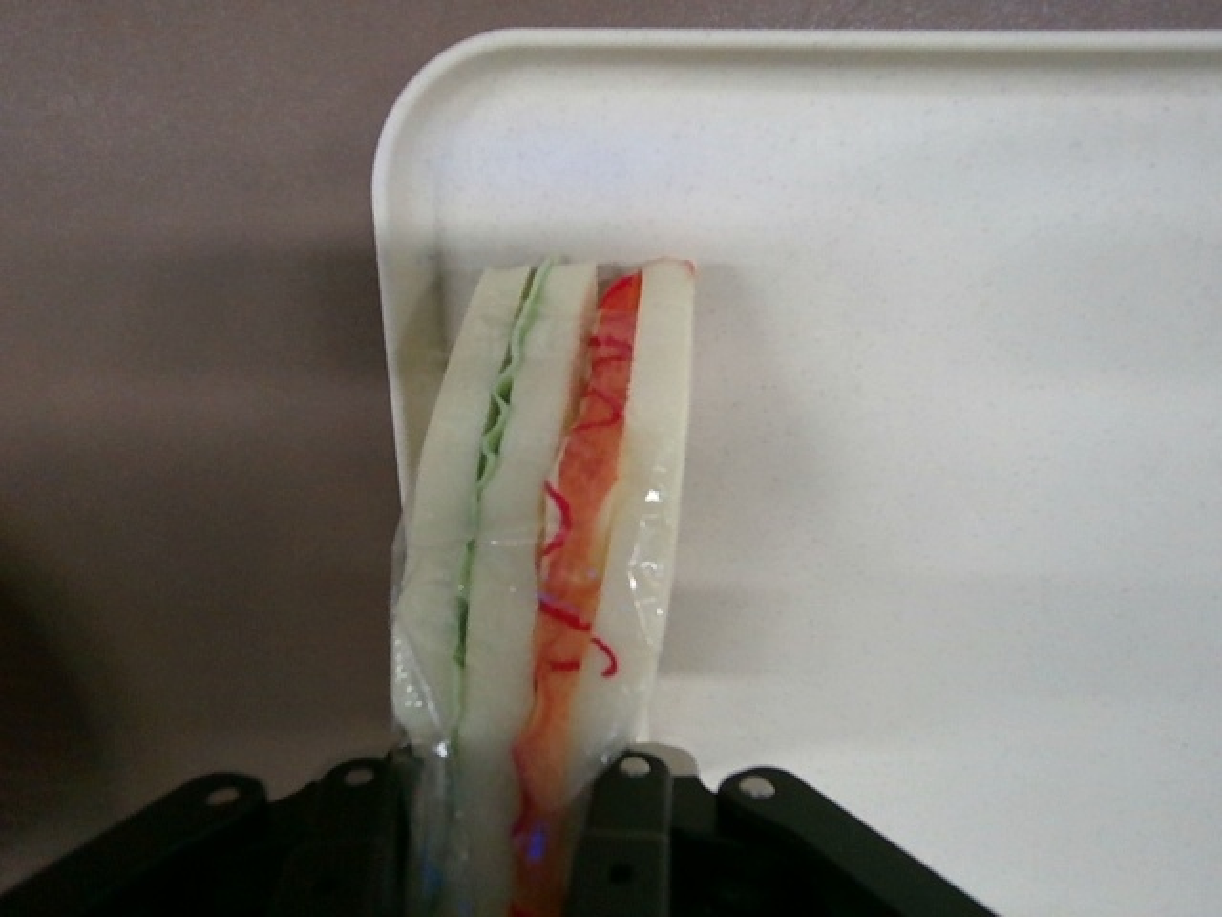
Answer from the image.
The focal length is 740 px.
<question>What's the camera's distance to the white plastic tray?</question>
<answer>About 19.1 centimetres.</answer>
